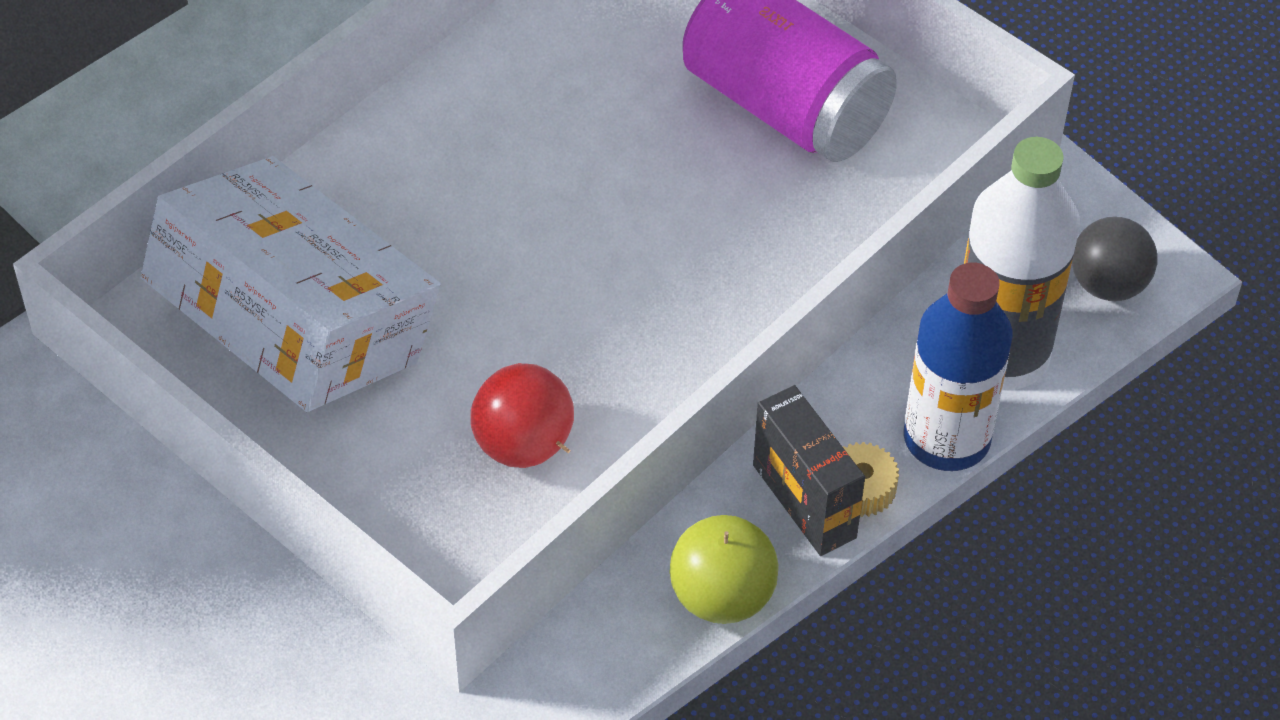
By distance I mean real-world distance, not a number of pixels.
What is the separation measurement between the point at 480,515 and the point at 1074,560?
1.218m

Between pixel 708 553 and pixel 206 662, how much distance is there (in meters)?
0.314

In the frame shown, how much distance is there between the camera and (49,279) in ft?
5.659

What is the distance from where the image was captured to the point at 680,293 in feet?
5.954

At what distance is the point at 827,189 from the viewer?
1.871m

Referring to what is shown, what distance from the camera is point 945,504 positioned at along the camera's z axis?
1734 mm

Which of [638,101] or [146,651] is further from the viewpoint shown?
[638,101]

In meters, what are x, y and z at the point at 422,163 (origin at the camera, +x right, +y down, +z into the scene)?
(-0.152, -0.137, 1.881)

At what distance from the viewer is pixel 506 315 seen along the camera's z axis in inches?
70.95

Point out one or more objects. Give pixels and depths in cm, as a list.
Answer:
- ball (1114,258): 177.6 cm
- bottle (1027,252): 166.0 cm

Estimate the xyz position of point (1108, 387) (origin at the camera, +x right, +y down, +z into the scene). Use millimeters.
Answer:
(312, 18, 1793)

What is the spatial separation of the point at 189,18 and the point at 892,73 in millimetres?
518

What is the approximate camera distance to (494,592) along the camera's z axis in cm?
158.8

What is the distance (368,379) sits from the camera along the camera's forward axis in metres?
1.738

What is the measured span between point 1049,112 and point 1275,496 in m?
1.112

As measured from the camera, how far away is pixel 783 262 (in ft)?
6.009

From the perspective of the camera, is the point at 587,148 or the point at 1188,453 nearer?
the point at 587,148

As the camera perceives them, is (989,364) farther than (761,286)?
No
